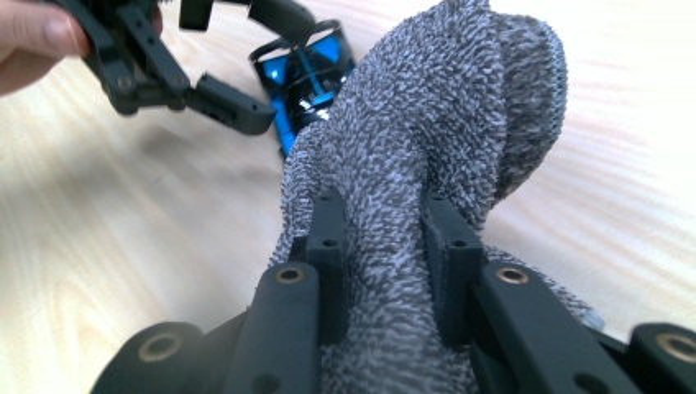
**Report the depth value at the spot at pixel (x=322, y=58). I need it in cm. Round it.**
Maybe 23 centimeters.

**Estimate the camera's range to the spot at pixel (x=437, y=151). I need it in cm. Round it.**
About 9 centimeters from the camera.

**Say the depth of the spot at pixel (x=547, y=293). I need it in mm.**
Maybe 60 millimeters.

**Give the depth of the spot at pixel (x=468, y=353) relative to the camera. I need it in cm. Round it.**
Somewhere near 7 centimeters.

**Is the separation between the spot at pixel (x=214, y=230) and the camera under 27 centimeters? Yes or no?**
Yes

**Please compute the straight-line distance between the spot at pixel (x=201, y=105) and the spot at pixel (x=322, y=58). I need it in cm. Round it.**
Just about 9 centimeters.

